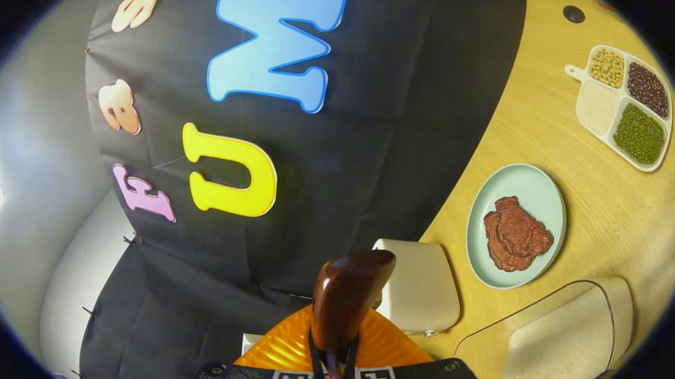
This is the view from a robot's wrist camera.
1. The toaster seen at (421, 286) or the wooden spoon seen at (344, 300), which one's closer?
A) the toaster
B) the wooden spoon
B) the wooden spoon
2. need distance the wooden spoon seen at (344, 300) to the toaster seen at (421, 286)
A) 60.5 centimeters
B) 36.2 centimeters
B) 36.2 centimeters
3. How far is point (498, 273) from me, looking through this camera?
A) 31.9 centimeters
B) 60.2 centimeters
A) 31.9 centimeters
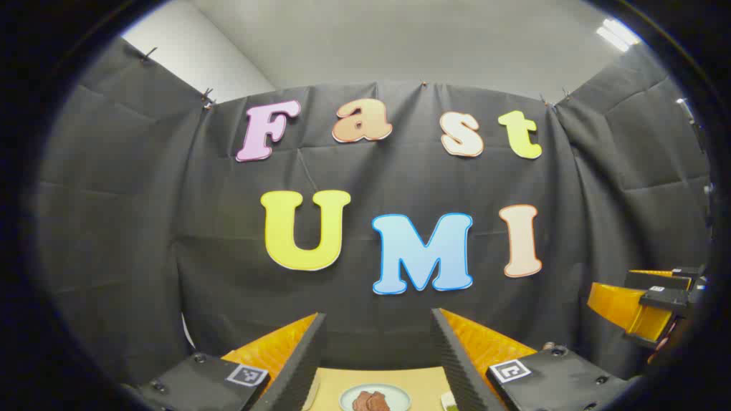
4. need distance point (387, 311) to point (221, 204)
A) 87.7 centimeters
B) 51.4 centimeters
A) 87.7 centimeters
5. How far is point (387, 311) from me, looking through this camera?
A) 152.4 centimeters
B) 307.3 centimeters
C) 619.4 centimeters
D) 75.6 centimeters
D) 75.6 centimeters
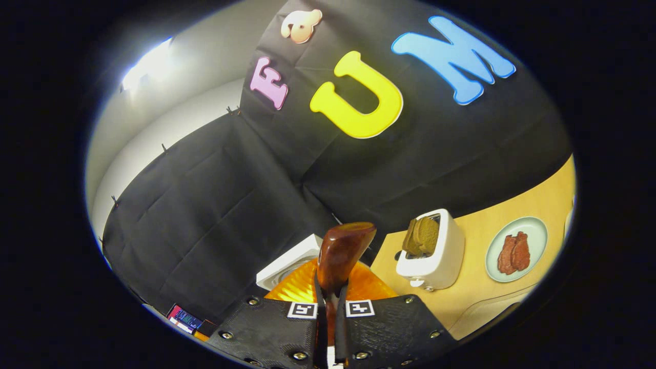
6. need distance the white toaster seen at (432, 260) to the cooker lid seen at (284, 261)
A) 31.3 centimeters
B) 68.2 centimeters
A) 31.3 centimeters
7. How far is the white toaster seen at (432, 260) from me, looking through this camera?
A) 27.2 centimeters
B) 18.0 centimeters
A) 27.2 centimeters
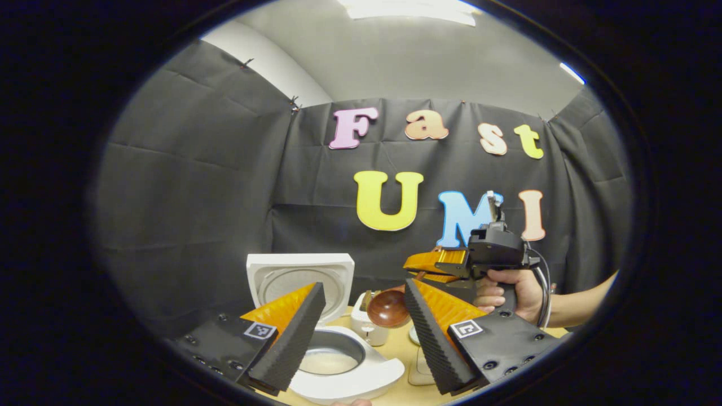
8. need distance point (317, 182) to the toaster seen at (366, 330)
A) 198.6 centimeters
B) 133.7 centimeters
C) 90.0 centimeters
C) 90.0 centimeters
9. How far is the toaster seen at (366, 330) from me, looking through this camera?
A) 86.8 centimeters
B) 47.0 centimeters
B) 47.0 centimeters
